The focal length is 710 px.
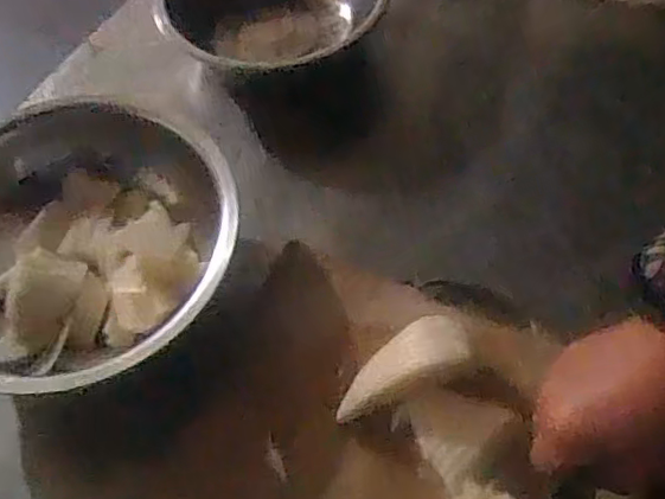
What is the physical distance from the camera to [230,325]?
545mm

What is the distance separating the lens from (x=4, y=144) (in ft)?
1.872

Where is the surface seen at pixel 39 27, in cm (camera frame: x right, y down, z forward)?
(-70.1, -53.1, 166.6)

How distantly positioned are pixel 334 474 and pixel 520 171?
33.1cm

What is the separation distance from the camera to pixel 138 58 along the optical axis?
2.406ft

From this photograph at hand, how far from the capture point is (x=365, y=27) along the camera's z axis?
0.635 metres

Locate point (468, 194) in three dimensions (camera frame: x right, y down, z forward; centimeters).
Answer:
(12.1, -4.8, 64.5)

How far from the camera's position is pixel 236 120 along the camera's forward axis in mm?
689

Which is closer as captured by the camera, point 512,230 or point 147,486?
point 147,486

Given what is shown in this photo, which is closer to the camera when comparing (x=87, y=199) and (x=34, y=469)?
(x=34, y=469)

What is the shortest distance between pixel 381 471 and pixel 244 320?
15.1 cm

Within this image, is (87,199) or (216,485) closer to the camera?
(216,485)

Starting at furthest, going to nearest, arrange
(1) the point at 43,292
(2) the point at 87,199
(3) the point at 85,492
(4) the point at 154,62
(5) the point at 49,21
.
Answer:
(5) the point at 49,21
(4) the point at 154,62
(2) the point at 87,199
(1) the point at 43,292
(3) the point at 85,492

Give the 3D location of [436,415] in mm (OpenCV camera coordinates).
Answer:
(69, 112, 482)

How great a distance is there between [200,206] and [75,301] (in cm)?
13.7

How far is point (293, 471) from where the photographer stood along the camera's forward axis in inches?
19.52

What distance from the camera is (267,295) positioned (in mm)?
553

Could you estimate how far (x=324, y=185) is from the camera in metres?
0.648

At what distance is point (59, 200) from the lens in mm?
592

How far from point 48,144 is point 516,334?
1.336 ft

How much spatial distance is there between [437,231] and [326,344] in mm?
148

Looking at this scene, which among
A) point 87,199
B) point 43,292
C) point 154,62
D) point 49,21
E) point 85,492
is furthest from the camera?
point 49,21

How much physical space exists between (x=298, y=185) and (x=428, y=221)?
12.1 centimetres
